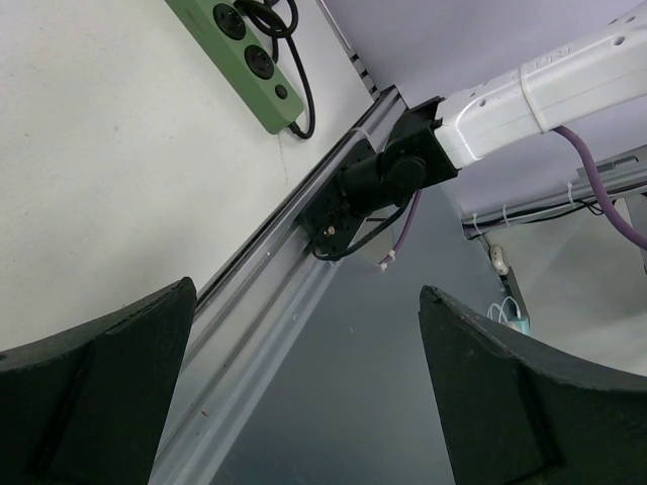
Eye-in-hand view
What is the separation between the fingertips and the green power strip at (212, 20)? Approximately 33.2 cm
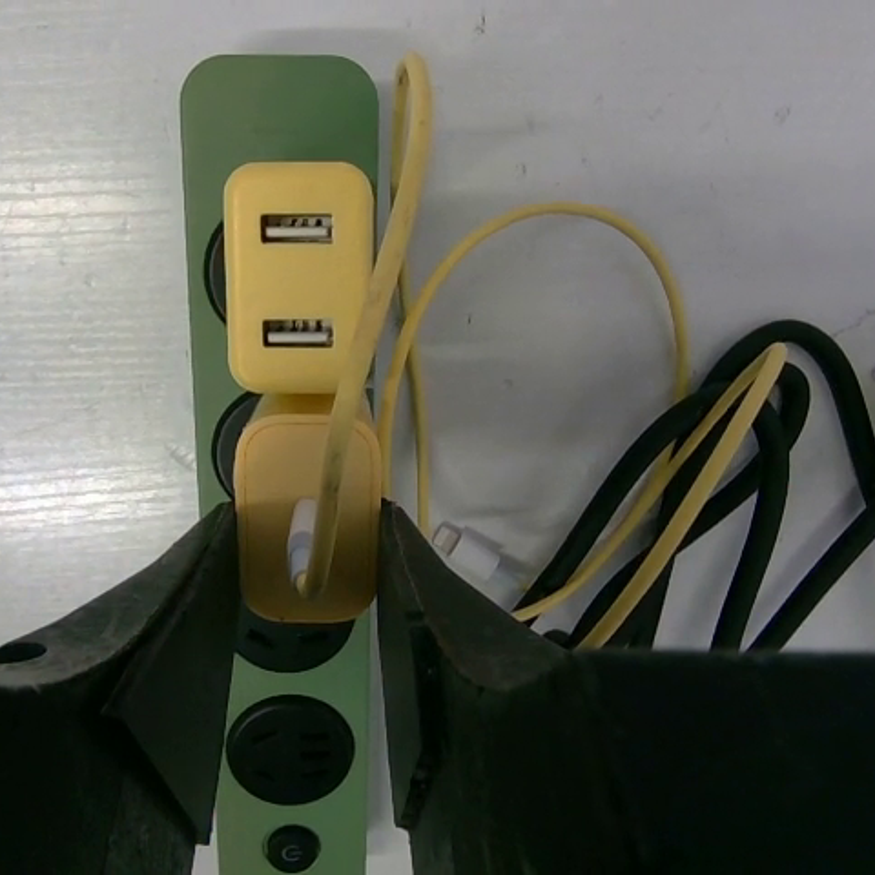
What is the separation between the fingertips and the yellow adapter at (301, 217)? Approximately 6.1 cm
